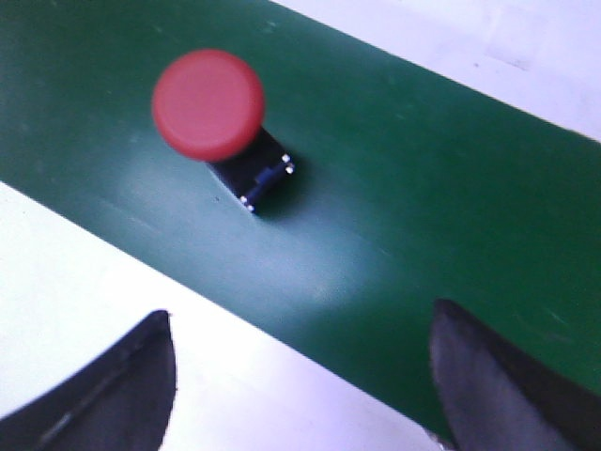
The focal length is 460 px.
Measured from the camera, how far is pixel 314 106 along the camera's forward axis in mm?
231

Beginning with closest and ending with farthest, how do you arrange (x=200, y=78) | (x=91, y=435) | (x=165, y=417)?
1. (x=91, y=435)
2. (x=165, y=417)
3. (x=200, y=78)

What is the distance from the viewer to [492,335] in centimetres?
9.4

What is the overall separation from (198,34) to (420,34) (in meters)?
0.150

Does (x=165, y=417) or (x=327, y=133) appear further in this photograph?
(x=327, y=133)

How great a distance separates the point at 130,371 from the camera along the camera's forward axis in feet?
0.287

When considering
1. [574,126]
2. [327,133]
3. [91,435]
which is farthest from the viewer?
[574,126]

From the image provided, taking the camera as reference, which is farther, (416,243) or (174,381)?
(416,243)

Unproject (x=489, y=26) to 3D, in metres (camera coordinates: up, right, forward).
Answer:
(0.123, 0.126, 0.307)

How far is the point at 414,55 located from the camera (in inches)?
12.03

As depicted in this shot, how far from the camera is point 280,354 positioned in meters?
0.278

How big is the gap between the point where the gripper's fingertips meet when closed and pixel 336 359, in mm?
98

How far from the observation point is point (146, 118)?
23.7cm

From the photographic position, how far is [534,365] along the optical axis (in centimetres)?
8.4

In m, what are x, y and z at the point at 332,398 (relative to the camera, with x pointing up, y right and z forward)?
(-0.107, 0.021, 0.271)

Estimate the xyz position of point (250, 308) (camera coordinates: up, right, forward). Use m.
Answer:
(-0.044, -0.022, 0.215)

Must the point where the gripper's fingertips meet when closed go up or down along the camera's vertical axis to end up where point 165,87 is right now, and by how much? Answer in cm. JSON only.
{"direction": "up", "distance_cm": 7.2}

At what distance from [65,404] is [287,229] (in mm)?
152

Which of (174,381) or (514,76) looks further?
(514,76)

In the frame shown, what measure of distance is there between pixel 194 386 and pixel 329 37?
0.698 feet

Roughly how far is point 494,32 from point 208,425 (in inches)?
12.00

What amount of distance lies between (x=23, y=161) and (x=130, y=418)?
0.196 meters

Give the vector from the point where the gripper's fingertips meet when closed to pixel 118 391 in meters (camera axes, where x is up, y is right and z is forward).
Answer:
(0.001, -0.035, -0.034)

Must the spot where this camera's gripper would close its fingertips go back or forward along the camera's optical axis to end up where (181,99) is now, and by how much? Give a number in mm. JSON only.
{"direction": "forward", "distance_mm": 31}

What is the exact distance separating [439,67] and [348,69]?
3.86 inches

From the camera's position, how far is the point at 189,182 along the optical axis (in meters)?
0.229

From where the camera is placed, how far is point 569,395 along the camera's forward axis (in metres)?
0.073
